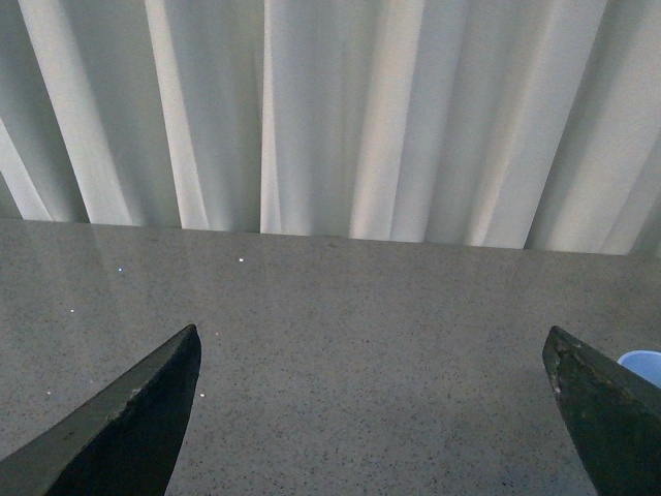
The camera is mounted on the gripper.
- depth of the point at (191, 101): 556 mm.
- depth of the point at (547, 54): 502 mm.
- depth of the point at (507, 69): 546 mm.
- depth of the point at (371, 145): 601 mm.
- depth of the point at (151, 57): 558 mm.
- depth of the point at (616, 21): 501 mm.
